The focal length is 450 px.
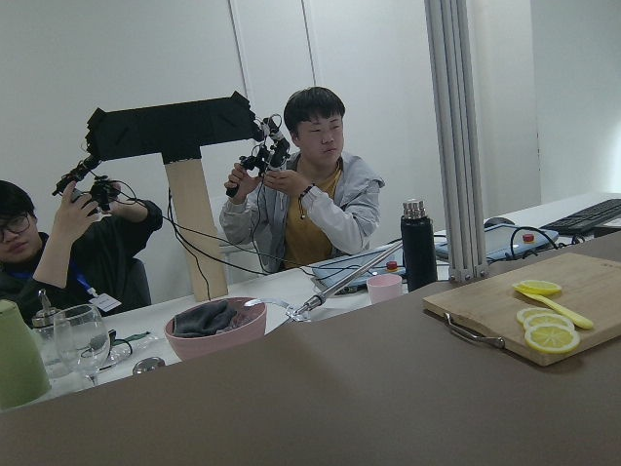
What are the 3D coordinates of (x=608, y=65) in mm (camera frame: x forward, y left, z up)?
(2650, -1753, 983)

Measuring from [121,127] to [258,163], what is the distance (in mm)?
427

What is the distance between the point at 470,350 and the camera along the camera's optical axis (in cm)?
58.5

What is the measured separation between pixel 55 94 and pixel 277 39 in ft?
3.954

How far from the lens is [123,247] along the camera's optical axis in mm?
1519

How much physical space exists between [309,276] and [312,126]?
48.9 cm

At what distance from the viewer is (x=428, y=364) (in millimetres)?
569

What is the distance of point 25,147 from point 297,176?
1572 mm

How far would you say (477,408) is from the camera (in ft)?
1.531

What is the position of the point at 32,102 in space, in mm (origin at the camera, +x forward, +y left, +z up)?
(2219, 1361, 638)

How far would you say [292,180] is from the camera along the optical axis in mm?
1473

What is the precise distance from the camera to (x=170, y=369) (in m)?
0.662

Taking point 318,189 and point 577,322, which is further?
point 318,189

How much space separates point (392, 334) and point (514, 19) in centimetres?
242.6

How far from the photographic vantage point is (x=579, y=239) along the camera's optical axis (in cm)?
129.0

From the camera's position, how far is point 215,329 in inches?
33.49

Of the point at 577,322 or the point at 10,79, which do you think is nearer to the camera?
the point at 577,322

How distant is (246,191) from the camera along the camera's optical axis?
148.0cm

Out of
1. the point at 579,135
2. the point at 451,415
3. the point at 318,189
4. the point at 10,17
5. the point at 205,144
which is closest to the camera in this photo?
the point at 451,415

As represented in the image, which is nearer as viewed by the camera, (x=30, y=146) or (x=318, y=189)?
(x=318, y=189)

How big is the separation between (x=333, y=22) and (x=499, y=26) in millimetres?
940

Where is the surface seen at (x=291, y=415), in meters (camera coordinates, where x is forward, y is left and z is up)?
(0.506, 0.021, -0.205)

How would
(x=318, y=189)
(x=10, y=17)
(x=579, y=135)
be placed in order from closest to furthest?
1. (x=318, y=189)
2. (x=10, y=17)
3. (x=579, y=135)
